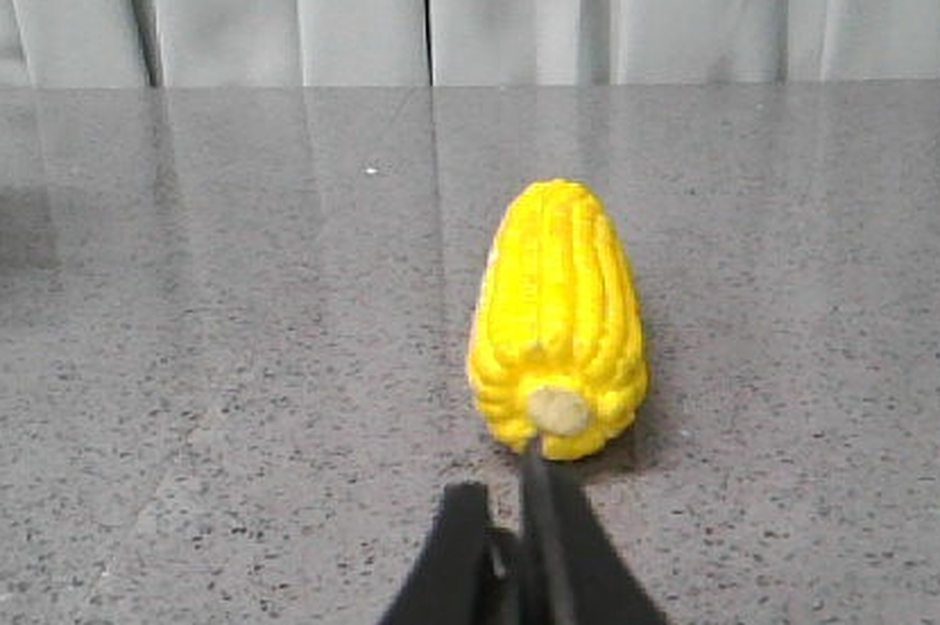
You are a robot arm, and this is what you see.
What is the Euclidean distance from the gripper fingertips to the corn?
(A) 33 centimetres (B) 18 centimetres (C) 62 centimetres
B

